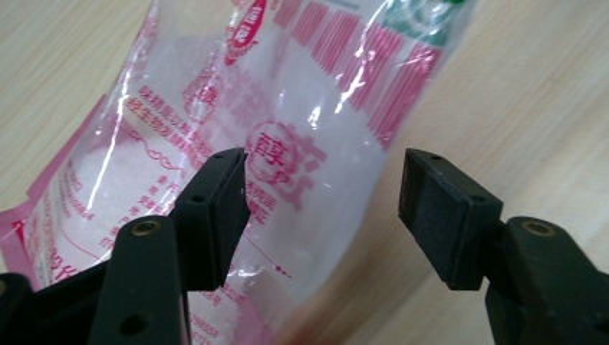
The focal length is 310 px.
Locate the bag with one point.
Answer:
(309, 108)

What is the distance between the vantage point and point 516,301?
0.061 metres

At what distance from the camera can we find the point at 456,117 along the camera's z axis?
0.439 ft

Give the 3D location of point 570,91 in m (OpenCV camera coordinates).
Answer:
(0.107, -0.033, 0.124)

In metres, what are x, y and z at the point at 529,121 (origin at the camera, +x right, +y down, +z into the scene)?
(0.091, -0.021, 0.125)

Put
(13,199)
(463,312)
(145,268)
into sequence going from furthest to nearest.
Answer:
1. (13,199)
2. (463,312)
3. (145,268)

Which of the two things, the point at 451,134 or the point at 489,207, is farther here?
the point at 451,134

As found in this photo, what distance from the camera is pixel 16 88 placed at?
229 mm

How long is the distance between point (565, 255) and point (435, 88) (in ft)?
0.318

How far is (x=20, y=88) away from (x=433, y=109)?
282 mm

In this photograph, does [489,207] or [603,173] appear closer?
[489,207]

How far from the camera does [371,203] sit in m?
0.133

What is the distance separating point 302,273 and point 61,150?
0.174 meters

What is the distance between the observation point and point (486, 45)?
139mm

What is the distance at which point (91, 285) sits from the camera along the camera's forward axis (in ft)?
0.218

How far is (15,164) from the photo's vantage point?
0.204 metres

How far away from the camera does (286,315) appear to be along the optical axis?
0.129 meters

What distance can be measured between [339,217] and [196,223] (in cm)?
7.2
